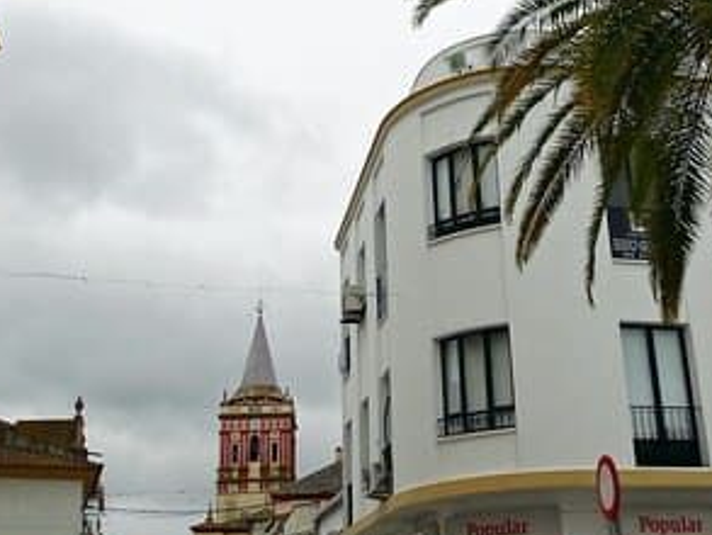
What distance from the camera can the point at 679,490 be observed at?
1853cm

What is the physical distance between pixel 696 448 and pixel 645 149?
9361mm

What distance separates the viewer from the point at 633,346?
1991 centimetres

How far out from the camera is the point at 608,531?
18292 mm

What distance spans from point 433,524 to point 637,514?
4115 mm

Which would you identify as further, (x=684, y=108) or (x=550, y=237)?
(x=550, y=237)

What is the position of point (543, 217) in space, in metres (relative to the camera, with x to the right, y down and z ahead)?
(2.41, -0.64, 12.50)

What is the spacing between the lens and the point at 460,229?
20904 mm

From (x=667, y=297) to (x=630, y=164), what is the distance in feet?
6.02

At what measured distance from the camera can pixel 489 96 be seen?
21.5 metres

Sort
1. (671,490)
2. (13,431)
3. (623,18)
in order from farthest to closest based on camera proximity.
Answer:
1. (13,431)
2. (671,490)
3. (623,18)

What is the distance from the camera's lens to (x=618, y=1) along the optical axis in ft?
33.9

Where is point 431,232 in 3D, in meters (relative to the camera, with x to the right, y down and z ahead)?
(1.67, -0.78, 21.50)

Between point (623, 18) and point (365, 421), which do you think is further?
point (365, 421)

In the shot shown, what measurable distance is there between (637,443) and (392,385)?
5.30m

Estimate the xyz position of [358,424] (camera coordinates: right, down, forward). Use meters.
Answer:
(0.09, 4.08, 25.86)

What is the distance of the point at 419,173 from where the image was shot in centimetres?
2208

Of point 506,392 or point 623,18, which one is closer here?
point 623,18

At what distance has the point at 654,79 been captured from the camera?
10094mm

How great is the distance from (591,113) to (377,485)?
46.4 ft

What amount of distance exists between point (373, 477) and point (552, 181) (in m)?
12.6

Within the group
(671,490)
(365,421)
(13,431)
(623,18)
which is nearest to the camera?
(623,18)

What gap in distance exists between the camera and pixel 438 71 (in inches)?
923
